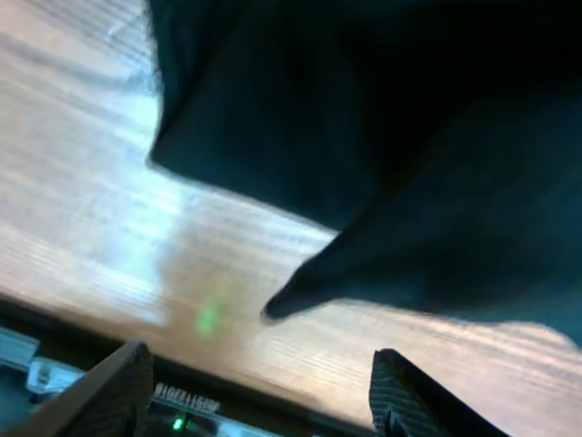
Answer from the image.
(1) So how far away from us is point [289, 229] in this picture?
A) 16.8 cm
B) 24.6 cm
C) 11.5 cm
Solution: A) 16.8 cm
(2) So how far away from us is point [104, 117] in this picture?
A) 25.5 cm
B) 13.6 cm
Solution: B) 13.6 cm
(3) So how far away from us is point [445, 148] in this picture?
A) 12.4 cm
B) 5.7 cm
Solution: A) 12.4 cm
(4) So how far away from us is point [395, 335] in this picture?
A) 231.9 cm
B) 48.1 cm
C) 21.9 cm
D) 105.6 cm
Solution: C) 21.9 cm
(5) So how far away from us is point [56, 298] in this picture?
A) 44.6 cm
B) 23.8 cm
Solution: B) 23.8 cm
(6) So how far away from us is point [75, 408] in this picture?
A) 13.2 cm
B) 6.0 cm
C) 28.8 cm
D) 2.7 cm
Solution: B) 6.0 cm
